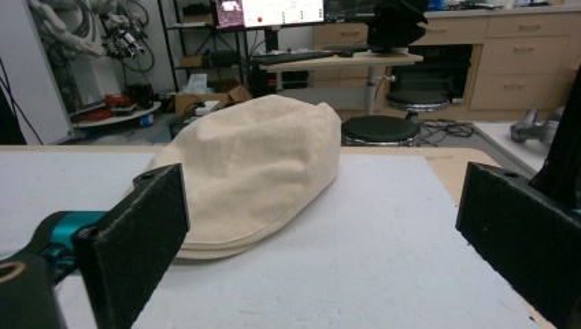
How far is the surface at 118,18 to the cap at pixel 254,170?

Approx. 3.16 metres

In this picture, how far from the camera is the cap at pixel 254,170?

Approx. 0.27 metres

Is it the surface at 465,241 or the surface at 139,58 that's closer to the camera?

The surface at 465,241

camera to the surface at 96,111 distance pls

Approx. 2.61 metres

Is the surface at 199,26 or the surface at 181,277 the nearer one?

The surface at 181,277

